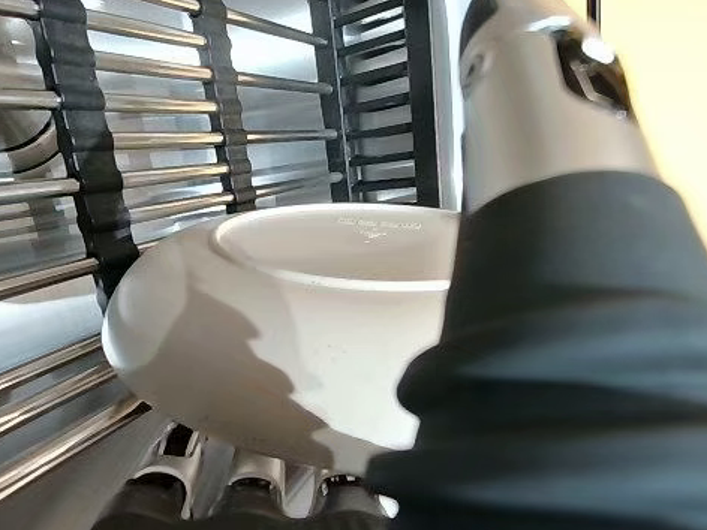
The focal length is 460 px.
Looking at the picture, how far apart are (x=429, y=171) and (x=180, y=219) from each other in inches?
7.28

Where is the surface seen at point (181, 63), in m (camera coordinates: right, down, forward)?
(-0.085, -0.100, 0.222)

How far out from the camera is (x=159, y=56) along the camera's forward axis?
0.692 ft

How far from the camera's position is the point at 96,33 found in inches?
7.21

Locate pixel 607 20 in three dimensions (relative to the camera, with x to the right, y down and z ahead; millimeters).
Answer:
(180, -176, 363)

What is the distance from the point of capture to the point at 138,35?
199mm

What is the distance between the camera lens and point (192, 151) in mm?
228

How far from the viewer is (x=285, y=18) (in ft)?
0.988

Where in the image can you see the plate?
(276, 315)

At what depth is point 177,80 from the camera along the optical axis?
0.715 ft

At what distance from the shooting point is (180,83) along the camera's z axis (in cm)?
22.0

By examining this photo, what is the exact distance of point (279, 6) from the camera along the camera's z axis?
29.4 centimetres
